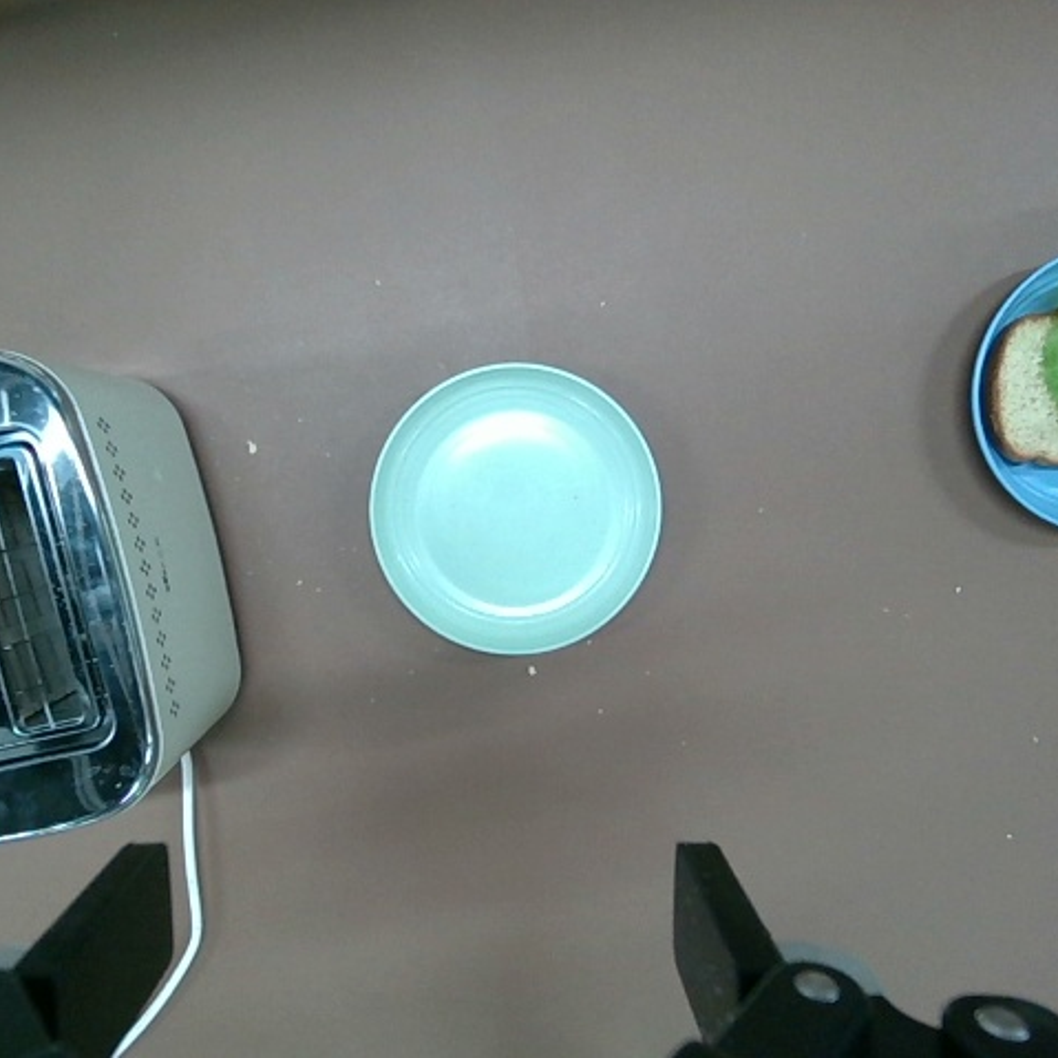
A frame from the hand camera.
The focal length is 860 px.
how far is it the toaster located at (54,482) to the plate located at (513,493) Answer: 0.294 metres
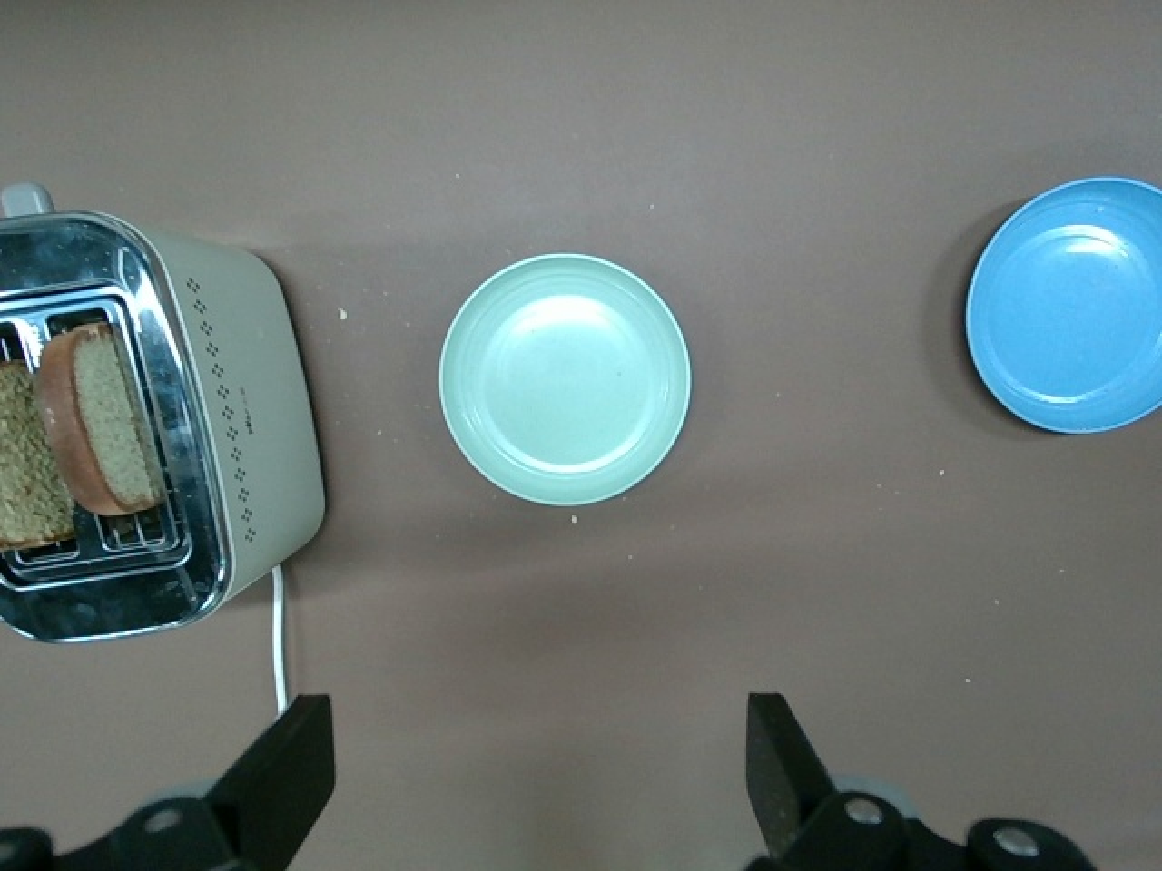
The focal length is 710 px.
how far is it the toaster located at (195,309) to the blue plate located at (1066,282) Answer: 0.639 metres
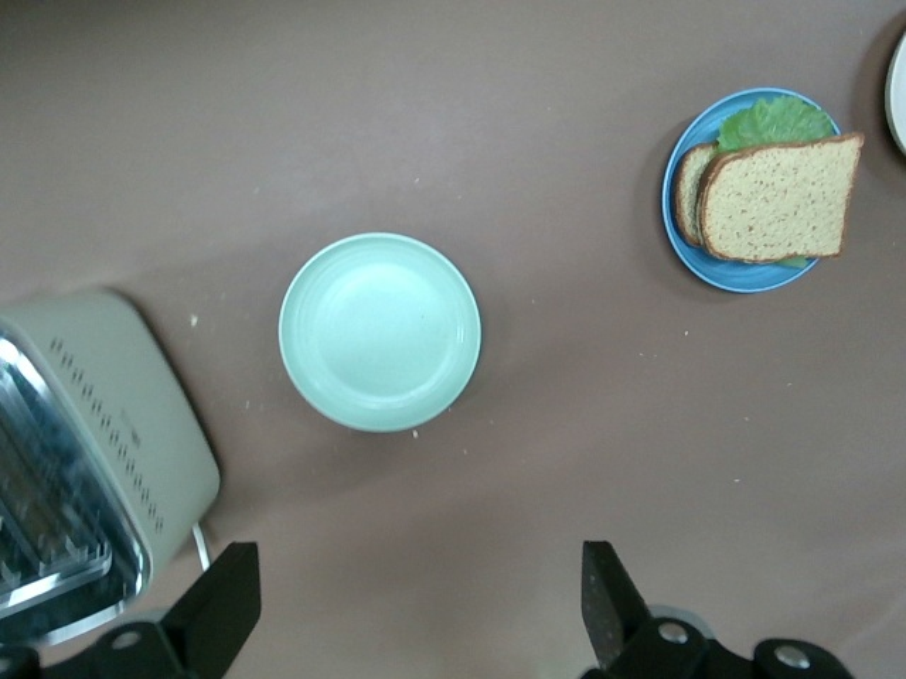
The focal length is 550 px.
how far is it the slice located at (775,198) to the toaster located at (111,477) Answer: 0.613 metres
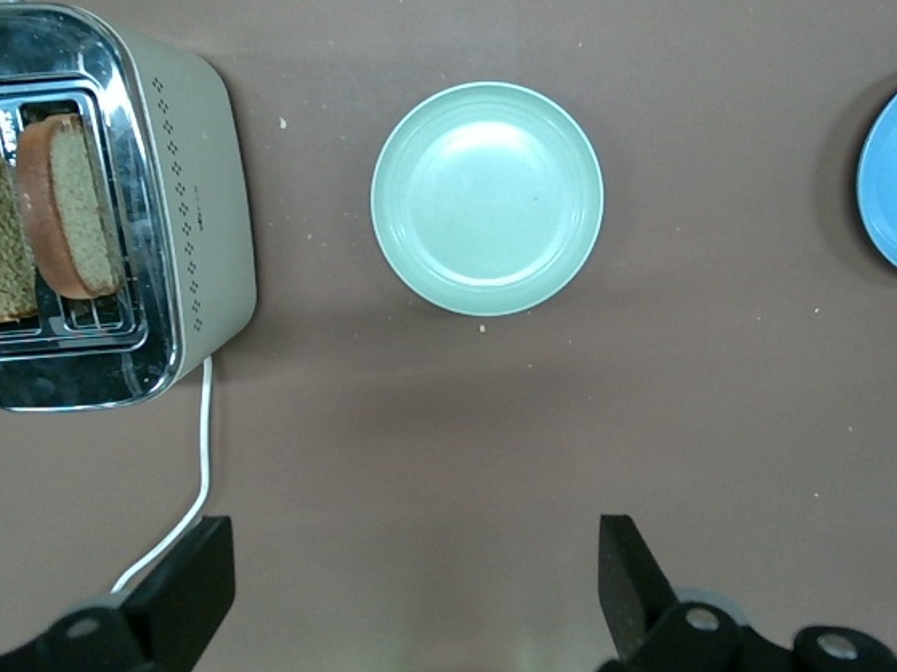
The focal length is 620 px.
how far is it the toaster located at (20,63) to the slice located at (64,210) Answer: 0.096 metres
